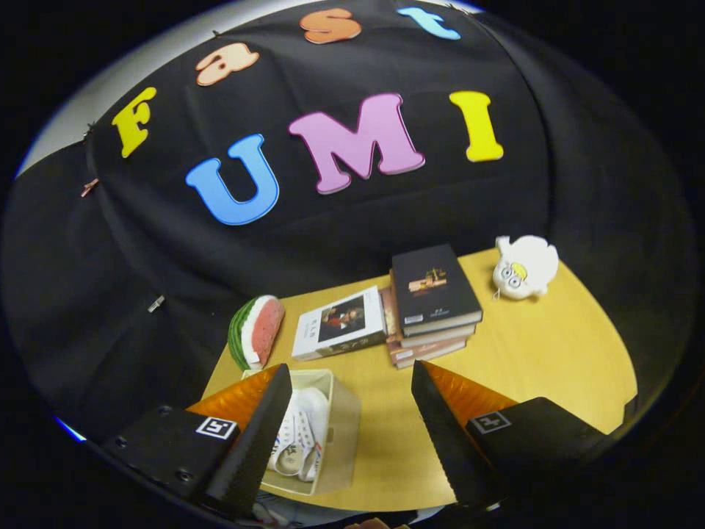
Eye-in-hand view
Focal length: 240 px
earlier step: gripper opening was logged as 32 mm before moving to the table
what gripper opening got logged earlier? 32 mm
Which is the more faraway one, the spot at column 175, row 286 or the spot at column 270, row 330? The spot at column 175, row 286
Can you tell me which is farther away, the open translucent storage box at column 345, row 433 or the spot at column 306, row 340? The spot at column 306, row 340
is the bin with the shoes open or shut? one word open
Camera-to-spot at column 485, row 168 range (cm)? About 68.9 cm
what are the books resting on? they're on a yellowish, wood-coloured table.
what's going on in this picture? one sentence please a two-jawed gripper is held over a table with books, a watermelon-like object, a white plush-looking toy and a bin with shoes in it, in front of a black cloth with colourful letters.
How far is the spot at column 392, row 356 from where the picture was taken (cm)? About 47.6 cm
